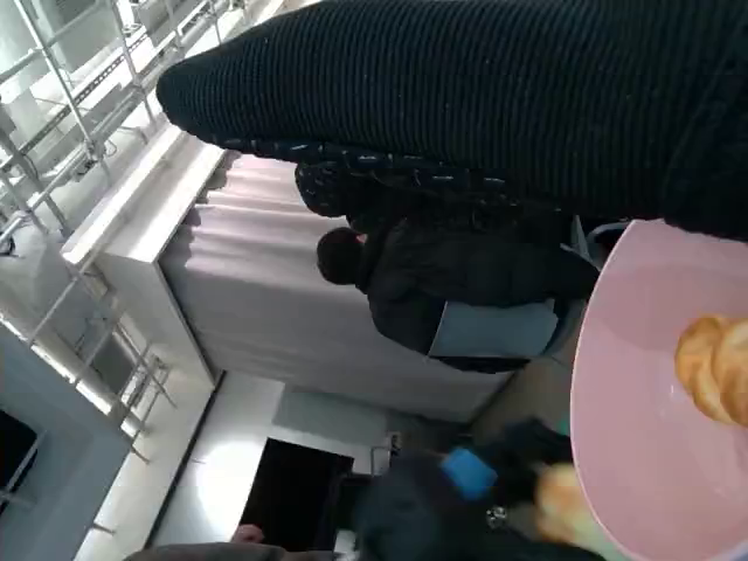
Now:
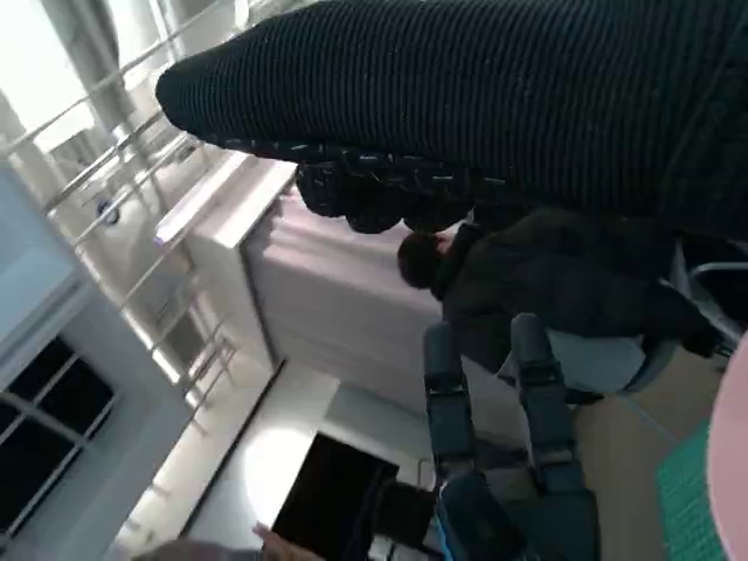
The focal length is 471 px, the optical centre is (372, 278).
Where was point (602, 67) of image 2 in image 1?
on the gripper
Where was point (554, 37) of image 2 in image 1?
on the gripper
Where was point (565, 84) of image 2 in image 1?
on the gripper
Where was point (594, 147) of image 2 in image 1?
on the gripper
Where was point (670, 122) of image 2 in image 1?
on the gripper
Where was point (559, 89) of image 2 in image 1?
on the gripper
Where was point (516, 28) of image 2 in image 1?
on the gripper
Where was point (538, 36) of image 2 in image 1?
on the gripper
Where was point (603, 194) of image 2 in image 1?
on the gripper
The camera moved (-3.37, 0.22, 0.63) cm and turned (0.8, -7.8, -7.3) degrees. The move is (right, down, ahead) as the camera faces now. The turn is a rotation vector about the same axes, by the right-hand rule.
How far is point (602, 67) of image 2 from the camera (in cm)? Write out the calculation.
Same point in image 1: it moves with the camera, so can't triangulate
Depth by eye ≈ 6.0 cm
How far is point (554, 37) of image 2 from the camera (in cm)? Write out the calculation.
Same point in image 1: it moves with the camera, so can't triangulate
Depth by eye ≈ 6.2 cm
